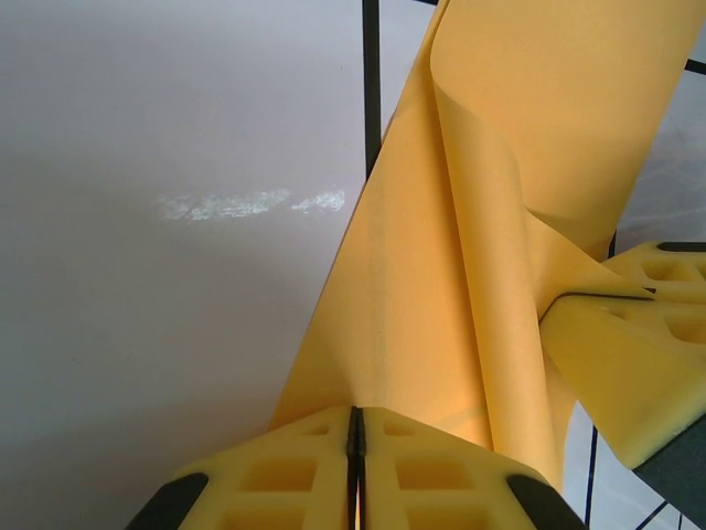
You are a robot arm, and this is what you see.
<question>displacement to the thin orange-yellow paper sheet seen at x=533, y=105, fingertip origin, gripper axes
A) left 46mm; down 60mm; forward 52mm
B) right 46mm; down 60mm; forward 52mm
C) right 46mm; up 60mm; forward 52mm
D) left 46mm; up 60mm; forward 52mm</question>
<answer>C</answer>
